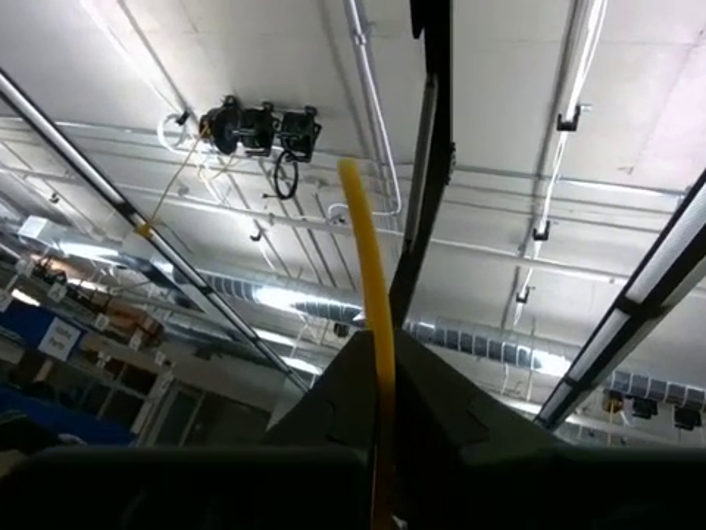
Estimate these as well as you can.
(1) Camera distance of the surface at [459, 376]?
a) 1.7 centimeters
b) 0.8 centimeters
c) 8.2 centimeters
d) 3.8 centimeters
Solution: c
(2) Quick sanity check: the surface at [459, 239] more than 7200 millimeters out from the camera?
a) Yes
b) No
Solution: b
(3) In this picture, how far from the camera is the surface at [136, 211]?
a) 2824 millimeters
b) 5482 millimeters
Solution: a
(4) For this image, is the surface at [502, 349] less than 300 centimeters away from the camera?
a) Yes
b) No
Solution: b
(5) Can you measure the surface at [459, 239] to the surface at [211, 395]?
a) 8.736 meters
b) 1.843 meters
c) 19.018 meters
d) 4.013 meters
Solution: d
